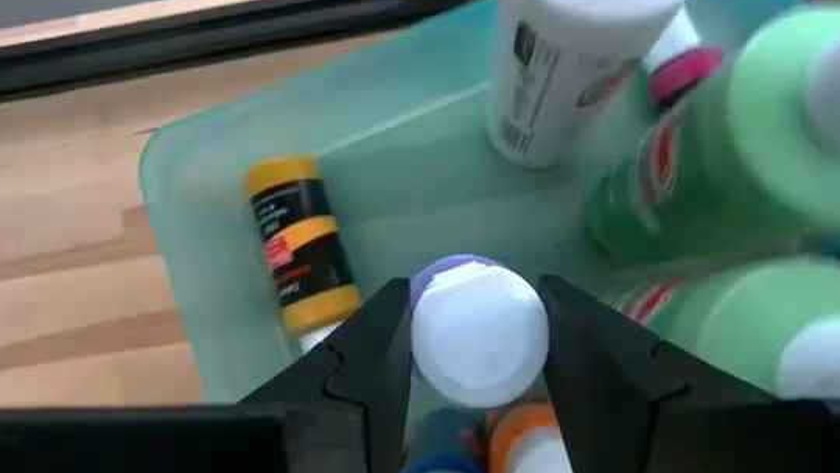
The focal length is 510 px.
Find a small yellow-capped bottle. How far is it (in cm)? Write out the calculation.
Position in the image: (299, 240)
Edges: (263, 253), (338, 232)
Apparent size = √((338 − 263)² + (253 − 232)²) = 78 px
Actual size ≈ 3.3 cm
Distance = focal length × actual size ÷ apparent size = 510 × 3.3 ÷ 78 = 21.6 cm
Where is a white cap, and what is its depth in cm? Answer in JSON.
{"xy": [469, 336], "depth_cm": 9.5}
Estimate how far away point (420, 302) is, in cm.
9.7
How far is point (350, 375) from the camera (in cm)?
6.4
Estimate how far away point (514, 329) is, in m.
0.095
